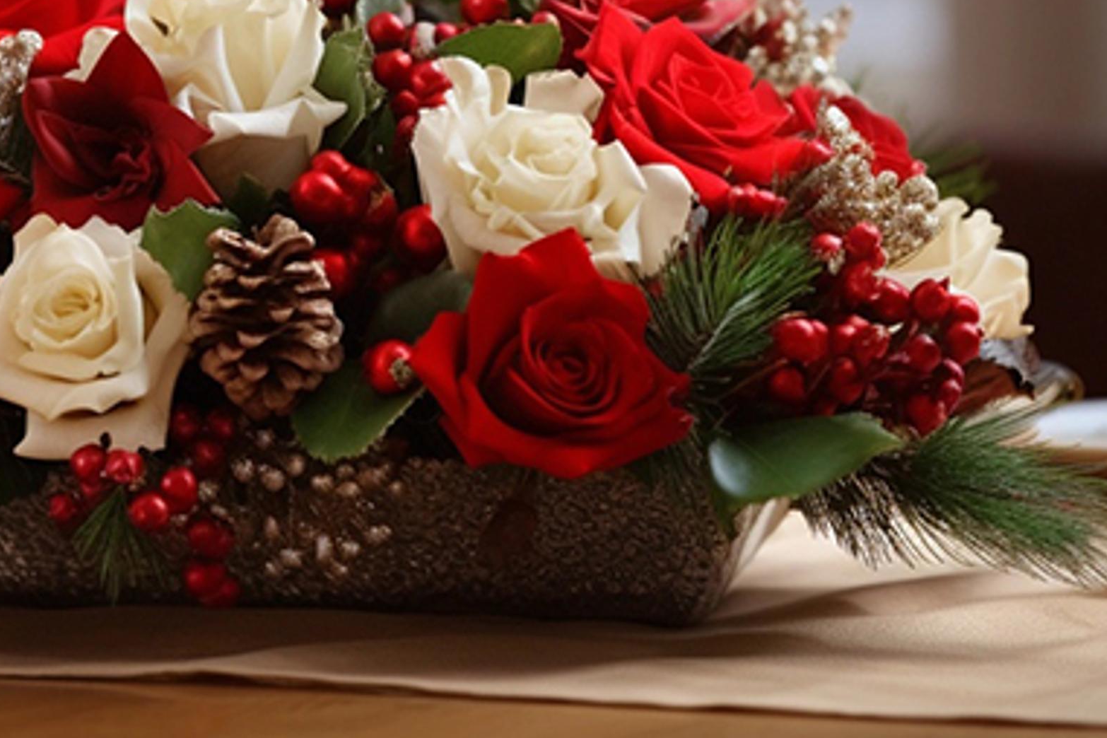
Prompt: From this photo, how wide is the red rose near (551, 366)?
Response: 3.0 inches

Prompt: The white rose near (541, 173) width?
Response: 3.2 inches

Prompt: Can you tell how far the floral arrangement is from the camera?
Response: 38.1 inches

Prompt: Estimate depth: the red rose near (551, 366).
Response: 37.4 inches

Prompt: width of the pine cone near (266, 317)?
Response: 1.6 inches

